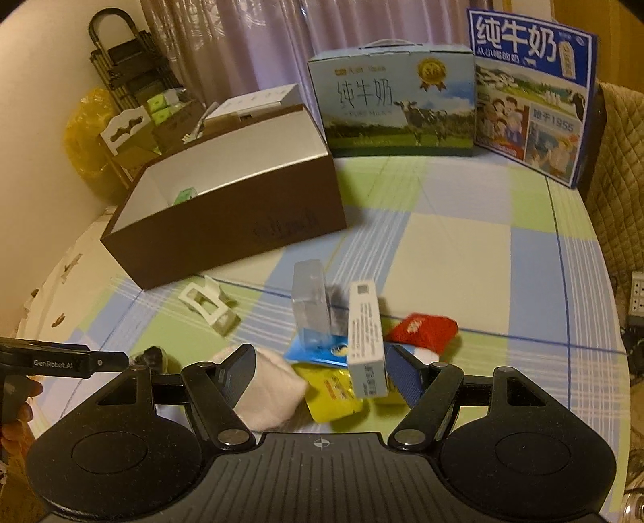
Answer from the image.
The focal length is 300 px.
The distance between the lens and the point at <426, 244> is 14.4 inches.
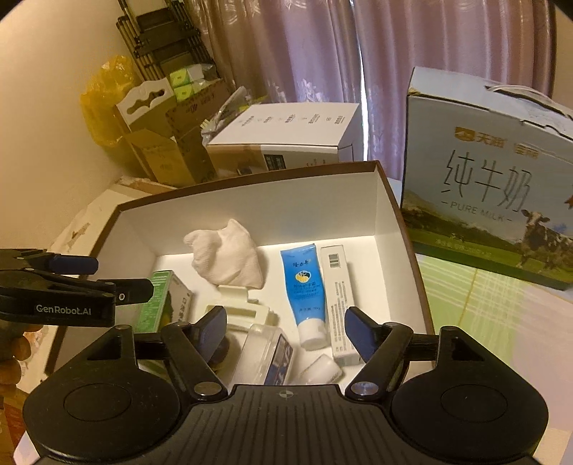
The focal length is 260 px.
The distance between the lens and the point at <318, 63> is 42.1 inches.
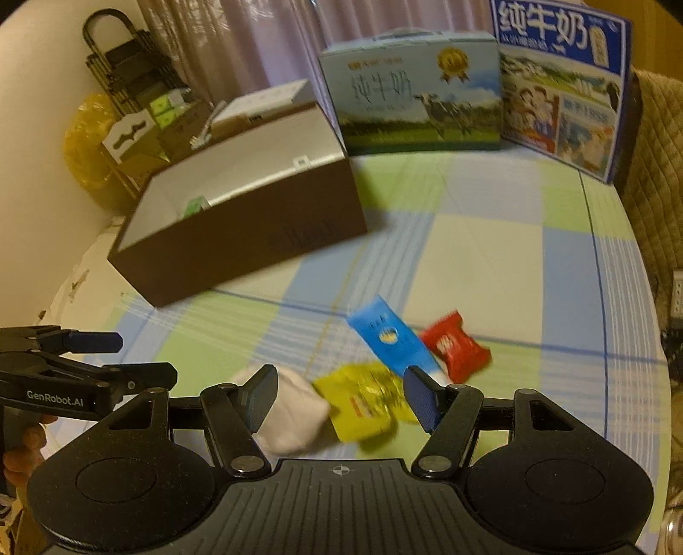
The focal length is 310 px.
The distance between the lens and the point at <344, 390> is 10.4 inches.
